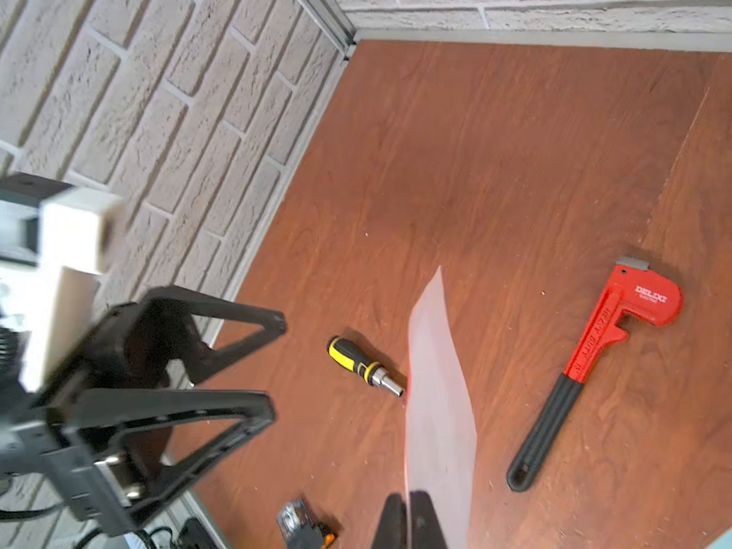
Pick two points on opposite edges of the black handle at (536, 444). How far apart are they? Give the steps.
Actual size: about 10.8 cm
Edge pixels: (512, 489), (573, 379)
Size in the image = sqrt((573 - 512)^2 + (489 - 379)^2) = 126 px
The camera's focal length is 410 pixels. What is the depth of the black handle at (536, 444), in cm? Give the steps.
Distance from the camera = focal length * actual size / size in the image = 410 * 10.8 / 126 = 35.1 cm
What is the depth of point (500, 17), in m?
0.54
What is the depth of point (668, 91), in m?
0.41
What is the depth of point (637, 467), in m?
0.34
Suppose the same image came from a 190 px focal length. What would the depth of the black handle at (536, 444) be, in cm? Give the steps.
Distance from the camera = focal length * actual size / size in the image = 190 * 10.8 / 126 = 16.3 cm
